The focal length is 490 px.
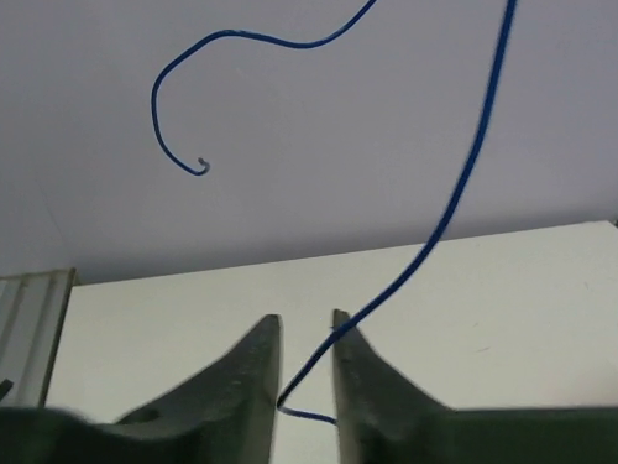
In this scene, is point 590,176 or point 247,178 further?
point 590,176

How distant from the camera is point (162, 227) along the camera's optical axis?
54.5 centimetres

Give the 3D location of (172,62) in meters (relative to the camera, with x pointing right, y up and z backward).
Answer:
(-0.124, 0.154, -0.455)

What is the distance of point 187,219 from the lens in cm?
54.7

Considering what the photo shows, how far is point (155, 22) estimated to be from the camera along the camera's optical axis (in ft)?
1.427

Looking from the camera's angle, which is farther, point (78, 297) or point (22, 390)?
point (78, 297)

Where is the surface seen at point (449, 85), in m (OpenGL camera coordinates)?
(0.151, 0.157, -0.530)

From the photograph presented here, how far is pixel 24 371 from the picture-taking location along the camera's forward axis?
433 mm

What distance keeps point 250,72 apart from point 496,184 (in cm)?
34.1

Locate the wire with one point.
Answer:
[469,171]

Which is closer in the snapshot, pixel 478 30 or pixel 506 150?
pixel 478 30

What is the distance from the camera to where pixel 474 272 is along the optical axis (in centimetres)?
56.4

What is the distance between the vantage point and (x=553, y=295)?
0.532m

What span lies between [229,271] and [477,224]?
1.094 feet

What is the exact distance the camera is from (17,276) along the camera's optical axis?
0.540 meters

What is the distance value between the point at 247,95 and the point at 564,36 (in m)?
0.348

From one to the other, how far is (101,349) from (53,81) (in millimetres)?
245

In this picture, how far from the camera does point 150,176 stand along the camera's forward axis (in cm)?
51.0
